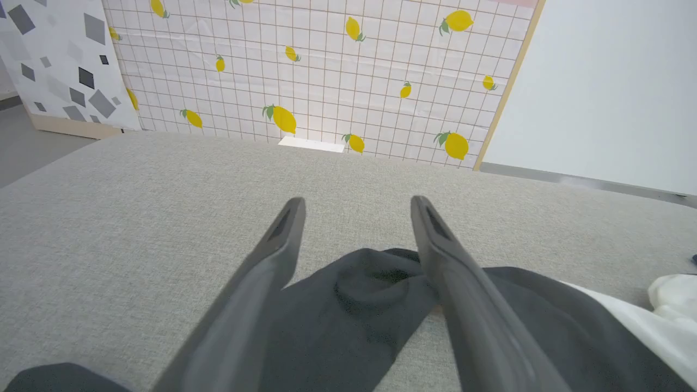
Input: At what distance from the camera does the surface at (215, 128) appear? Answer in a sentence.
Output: I'd say 0.937 m.
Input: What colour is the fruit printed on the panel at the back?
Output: Yellow
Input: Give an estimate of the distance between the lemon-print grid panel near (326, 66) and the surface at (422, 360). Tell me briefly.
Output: About 0.776 m, straight-line.
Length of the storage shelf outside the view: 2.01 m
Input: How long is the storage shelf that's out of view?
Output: The storage shelf is 2.01 m long.
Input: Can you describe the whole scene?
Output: Two dark gripper fingers reach over a grey textured surface with dark fabric lying on it and something white at the right. Behind the surface stands a white panel with a grid and yellow lemons, with a plain pale panel to its right. Part of another panel with grey and black diamond shapes shows at the upper left.
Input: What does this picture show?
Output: It shows a gripper's two fingers above dark and white fabric on a grey surface, with patterned panels behind.
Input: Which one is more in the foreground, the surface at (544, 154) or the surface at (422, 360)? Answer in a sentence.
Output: The surface at (422, 360) is in front.
